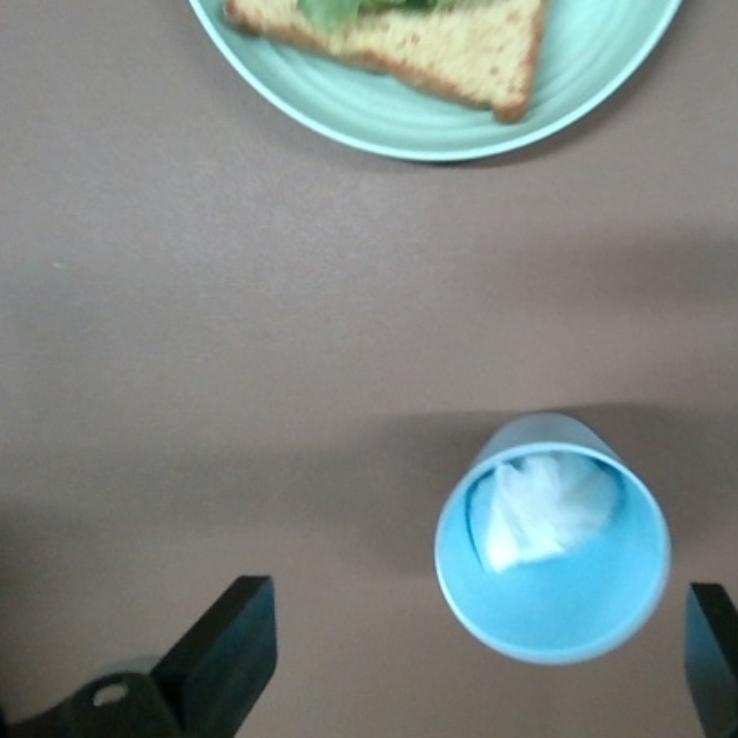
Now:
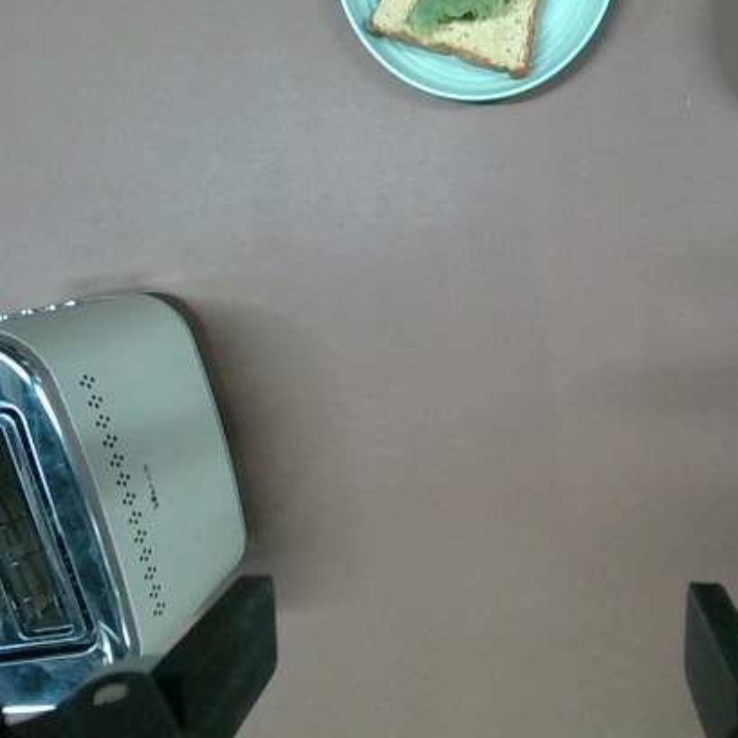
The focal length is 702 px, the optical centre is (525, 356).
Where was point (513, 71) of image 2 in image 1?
[501, 109]
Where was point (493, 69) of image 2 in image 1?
[464, 105]
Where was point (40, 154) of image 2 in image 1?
out of view
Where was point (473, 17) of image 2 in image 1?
[428, 4]
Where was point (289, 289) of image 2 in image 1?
[93, 474]
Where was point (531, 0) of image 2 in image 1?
out of view
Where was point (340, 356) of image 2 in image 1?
[184, 588]
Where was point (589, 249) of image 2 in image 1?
[623, 420]
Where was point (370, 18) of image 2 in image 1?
out of view
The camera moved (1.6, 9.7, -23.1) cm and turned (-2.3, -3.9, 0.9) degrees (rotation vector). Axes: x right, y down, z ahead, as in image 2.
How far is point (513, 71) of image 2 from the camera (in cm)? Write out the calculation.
Same point in image 1: (501, 109)
Lens distortion: small
Corrected for the turn = (501, 109) rotated by (2.3, 3.9, -0.9) degrees = (545, 77)
Shift in x = 545 - 513 = 32 px
Pixels from centre = 545 - 525 = 20 px
Depth = (focal length · move right - pixels from centre · move ahead) / shift = (702 · 1.6 - 20 · (-23.1)) / 32 = (1123.2 - (-462)) / 32 = 1585.2 / 32 = 49.5 cm
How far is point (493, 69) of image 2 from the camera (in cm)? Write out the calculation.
Same point in image 1: (464, 105)
Lens distortion: small
Corrected for the turn = (464, 105) rotated by (2.3, 3.9, -0.9) degrees = (507, 74)
Shift in x = 507 - 493 = 14 px
Pixels from centre = 507 - 525 = -18 px
Depth = (focal length · move right - pixels from centre · move ahead) / shift = (702 · 1.6 - (-18) · (-23.1)) / 14 = (1123.2 - 415.8) / 14 = 707.4 / 14 = 50.5 cm
